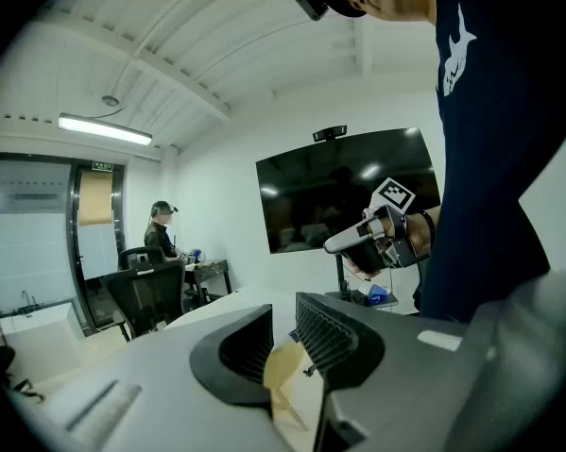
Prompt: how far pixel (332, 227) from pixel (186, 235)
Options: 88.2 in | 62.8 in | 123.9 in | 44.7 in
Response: 88.2 in

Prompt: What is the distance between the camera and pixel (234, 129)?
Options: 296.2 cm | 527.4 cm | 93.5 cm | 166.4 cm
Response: 166.4 cm

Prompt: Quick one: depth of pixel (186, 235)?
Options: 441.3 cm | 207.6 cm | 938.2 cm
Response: 207.6 cm

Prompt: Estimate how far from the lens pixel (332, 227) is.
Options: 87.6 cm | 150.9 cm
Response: 87.6 cm

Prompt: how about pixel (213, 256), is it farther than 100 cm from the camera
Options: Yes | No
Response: Yes

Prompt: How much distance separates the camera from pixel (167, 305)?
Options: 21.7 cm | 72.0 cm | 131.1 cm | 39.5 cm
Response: 72.0 cm

